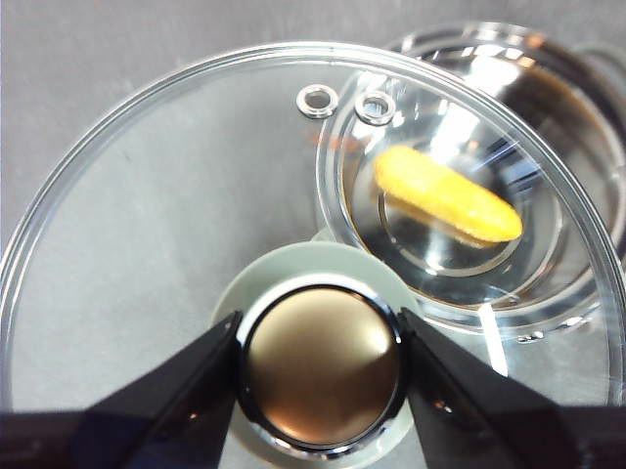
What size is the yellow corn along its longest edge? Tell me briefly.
13.3 cm or so.

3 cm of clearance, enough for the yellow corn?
nope

